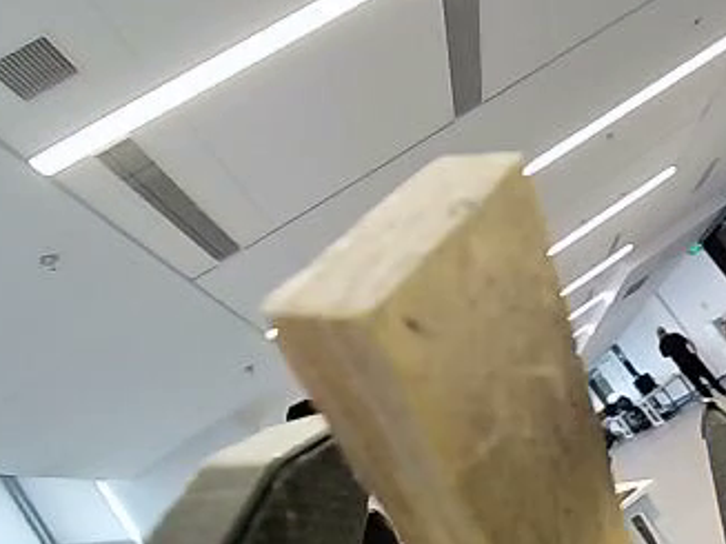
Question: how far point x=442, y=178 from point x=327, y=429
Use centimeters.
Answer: 3.5 cm

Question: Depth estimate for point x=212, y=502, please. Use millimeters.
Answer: 69 mm

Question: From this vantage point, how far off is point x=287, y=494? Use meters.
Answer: 0.072 m

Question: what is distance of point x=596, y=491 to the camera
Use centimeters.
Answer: 9.7 cm

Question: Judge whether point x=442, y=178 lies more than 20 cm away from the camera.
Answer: no

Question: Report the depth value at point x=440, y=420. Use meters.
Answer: 0.073 m

